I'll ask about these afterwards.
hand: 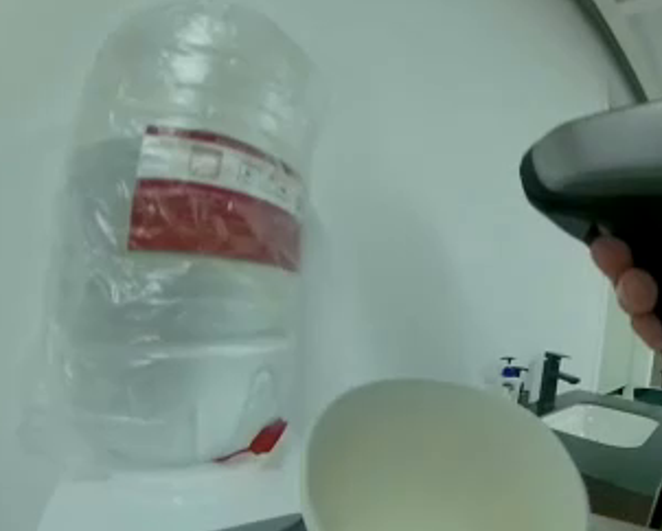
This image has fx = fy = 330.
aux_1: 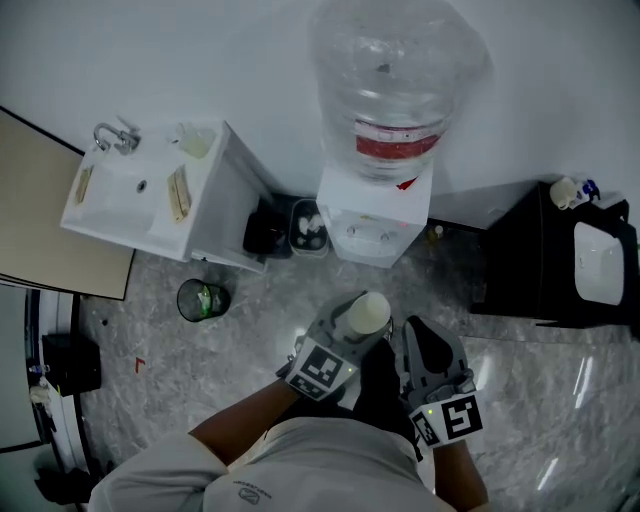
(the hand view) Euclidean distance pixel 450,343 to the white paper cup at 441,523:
68.6 cm
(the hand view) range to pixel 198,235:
26.5 cm
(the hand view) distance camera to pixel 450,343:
70.7 cm
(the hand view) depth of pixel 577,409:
80.0 cm
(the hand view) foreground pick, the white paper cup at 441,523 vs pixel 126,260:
the white paper cup at 441,523
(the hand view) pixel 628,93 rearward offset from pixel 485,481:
161.6 cm
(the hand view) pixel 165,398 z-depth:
24.4 cm
